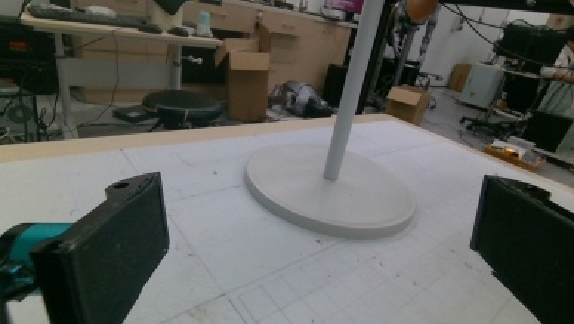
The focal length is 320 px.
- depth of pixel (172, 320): 0.20 m
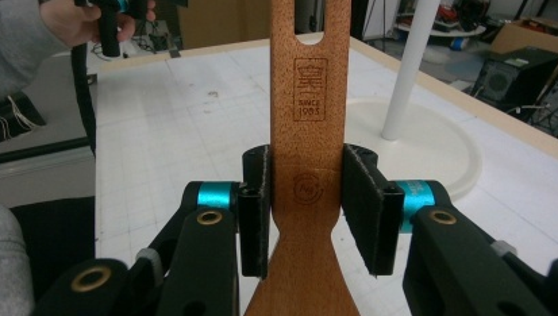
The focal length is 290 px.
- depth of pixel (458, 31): 2.47 m
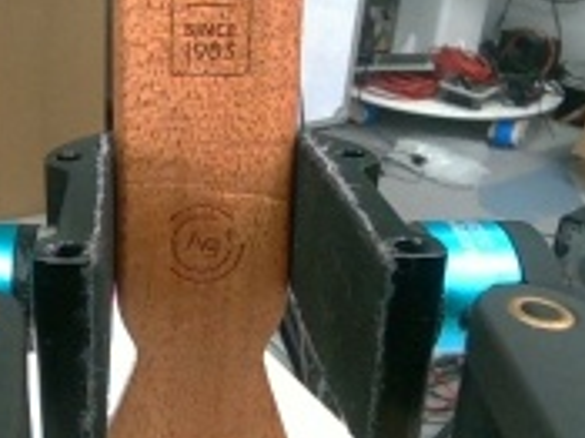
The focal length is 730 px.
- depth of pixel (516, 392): 0.07 m
